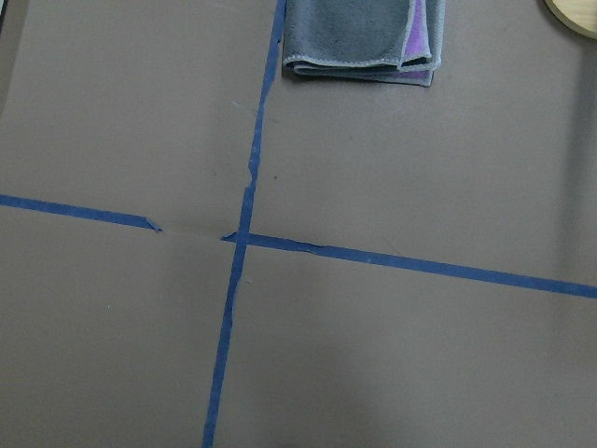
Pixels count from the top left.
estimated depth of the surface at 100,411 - 0.385m.
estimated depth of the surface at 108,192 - 0.393m.
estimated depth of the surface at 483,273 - 0.364m.
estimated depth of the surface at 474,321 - 0.363m.
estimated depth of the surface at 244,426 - 0.375m.
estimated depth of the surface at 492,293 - 0.363m.
